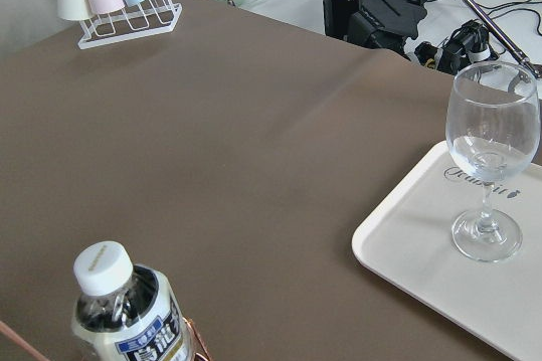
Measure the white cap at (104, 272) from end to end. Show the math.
True size ≈ 3.2 cm
Endpoints: (91, 246), (114, 291)
Size in the image = √((114 − 91)² + (291 − 246)²) = 51 px
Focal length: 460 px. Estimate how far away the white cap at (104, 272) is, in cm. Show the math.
Depth = focal length × true size / size in the image = 460 × 3.2 / 51 = 28.9 cm
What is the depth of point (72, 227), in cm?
62.1
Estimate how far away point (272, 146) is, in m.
0.68
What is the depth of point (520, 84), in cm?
38.5
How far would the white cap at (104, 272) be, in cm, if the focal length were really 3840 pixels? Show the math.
Depth = focal length × true size / size in the image = 3840 × 3.2 / 51 = 240.9 cm
